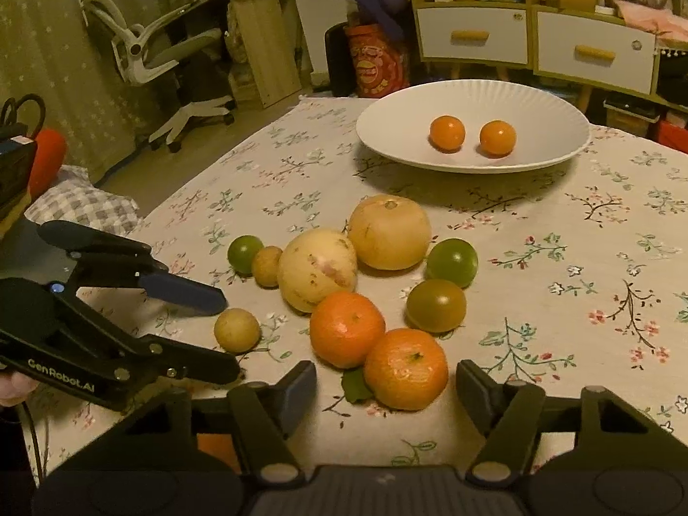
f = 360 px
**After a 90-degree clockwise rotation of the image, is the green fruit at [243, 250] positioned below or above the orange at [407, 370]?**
above

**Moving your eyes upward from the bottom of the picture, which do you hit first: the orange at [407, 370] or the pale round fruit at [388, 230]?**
the orange

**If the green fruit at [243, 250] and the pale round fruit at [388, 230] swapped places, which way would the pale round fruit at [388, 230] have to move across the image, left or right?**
left

